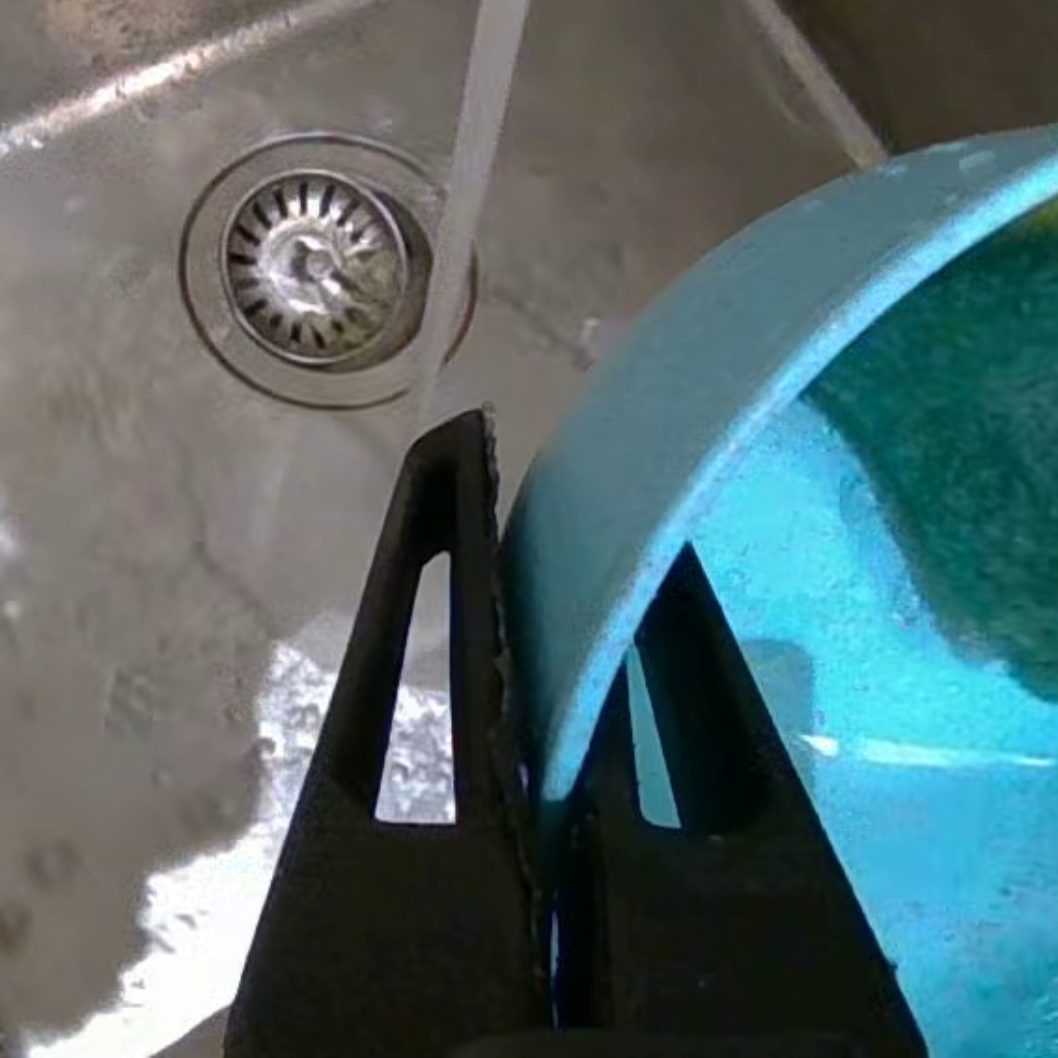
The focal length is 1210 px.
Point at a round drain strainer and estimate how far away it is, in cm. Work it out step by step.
Pixel: (312, 250)
Edge pixels: (234, 306), (400, 235)
Size in the image = √((400 - 234)² + (306 - 235)²) = 181 px
Actual size ≈ 7.1 cm
Distance = focal length · actual size / size in the image = 1210 · 7.1 / 181 = 47.5 cm
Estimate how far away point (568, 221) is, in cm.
48.2
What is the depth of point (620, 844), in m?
0.08
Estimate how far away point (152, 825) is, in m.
0.40
